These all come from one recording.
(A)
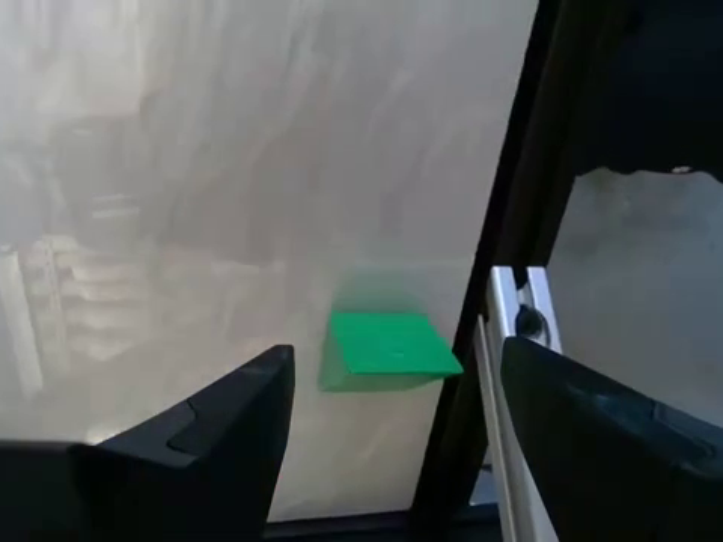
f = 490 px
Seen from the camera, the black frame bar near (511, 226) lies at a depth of 14.5 cm.
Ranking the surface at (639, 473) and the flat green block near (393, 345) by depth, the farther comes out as the flat green block near (393, 345).
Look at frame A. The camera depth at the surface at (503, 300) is 14.9 cm.
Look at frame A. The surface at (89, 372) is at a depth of 13.9 cm.
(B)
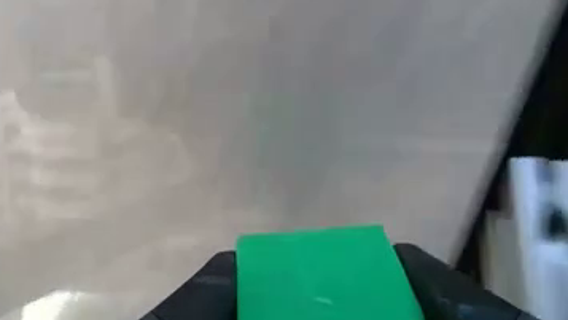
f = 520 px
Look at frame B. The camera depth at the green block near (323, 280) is 9.1 cm.
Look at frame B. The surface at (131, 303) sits 15.3 cm from the camera.
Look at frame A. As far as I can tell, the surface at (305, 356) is 15.2 cm from the camera.
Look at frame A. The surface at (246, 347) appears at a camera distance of 14.7 cm.
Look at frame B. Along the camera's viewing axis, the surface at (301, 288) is 9.0 cm out.
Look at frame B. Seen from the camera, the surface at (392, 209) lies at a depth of 15.1 cm.
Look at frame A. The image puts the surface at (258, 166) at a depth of 12.4 cm.
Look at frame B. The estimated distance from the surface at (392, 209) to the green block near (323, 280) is 6.4 cm.
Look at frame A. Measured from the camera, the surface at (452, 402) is 17.4 cm away.
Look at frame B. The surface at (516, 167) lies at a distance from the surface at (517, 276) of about 2.9 cm.
